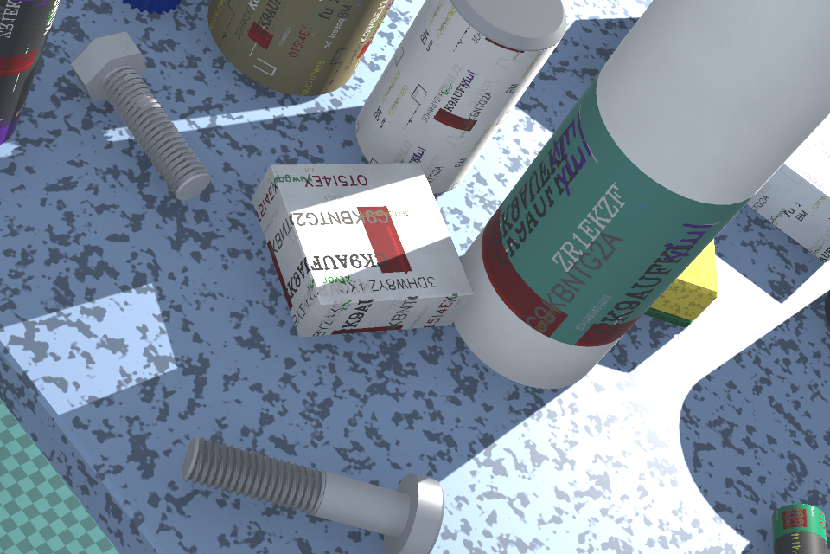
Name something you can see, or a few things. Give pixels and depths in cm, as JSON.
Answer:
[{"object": "can", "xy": [456, 83], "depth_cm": 75.6}]

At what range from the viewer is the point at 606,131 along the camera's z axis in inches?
26.33

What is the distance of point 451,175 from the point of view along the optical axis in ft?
2.664

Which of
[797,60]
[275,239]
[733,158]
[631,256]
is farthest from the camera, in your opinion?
[275,239]

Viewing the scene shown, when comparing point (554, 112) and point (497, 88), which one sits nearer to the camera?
point (497, 88)

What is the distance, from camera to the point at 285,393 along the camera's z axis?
71.3 cm

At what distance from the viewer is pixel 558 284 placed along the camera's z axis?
2.364 feet

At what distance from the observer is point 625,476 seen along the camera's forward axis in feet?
2.524

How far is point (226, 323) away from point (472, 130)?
161mm

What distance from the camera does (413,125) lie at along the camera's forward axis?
0.784 meters

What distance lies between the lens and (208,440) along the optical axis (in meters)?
0.656

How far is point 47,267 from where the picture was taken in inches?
27.53

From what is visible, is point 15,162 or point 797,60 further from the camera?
point 15,162

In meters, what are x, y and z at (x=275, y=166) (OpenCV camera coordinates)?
(-0.067, -0.053, 0.751)

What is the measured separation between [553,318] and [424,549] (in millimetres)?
135

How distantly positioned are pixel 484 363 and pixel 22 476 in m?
0.790

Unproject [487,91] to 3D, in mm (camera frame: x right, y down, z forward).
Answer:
(35, -90, 758)

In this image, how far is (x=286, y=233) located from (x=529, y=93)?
9.00 inches
